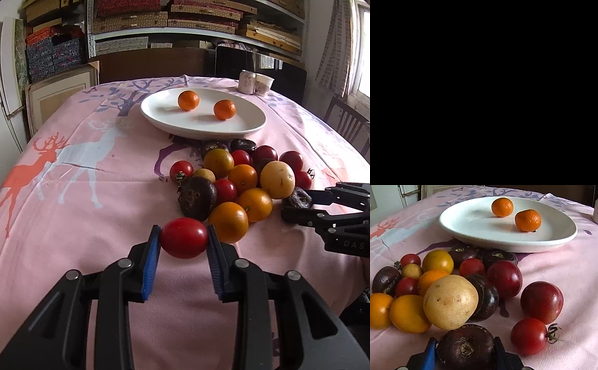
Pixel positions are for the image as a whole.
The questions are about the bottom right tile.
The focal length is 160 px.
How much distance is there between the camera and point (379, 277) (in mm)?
142

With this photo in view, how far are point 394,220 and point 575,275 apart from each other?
454 millimetres

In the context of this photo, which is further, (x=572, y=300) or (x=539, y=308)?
(x=572, y=300)

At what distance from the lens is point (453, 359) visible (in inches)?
3.80

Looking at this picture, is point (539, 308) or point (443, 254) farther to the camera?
point (443, 254)

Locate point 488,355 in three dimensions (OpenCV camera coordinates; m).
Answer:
(0.004, 0.052, 0.097)

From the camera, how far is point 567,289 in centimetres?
17.6

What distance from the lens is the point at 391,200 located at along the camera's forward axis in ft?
3.71

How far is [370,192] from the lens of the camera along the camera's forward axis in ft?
3.04

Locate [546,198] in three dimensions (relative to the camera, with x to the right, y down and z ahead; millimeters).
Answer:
(247, -313, 527)

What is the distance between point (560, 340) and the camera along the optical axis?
122 millimetres

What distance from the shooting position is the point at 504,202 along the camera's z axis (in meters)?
0.30

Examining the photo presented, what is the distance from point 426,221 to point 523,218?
0.749 feet

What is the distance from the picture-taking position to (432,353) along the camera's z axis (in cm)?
9.2

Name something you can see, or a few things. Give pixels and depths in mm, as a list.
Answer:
- dark purple fruit [465,351]: 100 mm
- yellow round fruit [450,301]: 102 mm

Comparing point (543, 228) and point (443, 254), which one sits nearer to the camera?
point (443, 254)

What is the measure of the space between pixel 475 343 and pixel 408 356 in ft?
0.21

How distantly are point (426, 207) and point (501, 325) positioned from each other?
455 mm
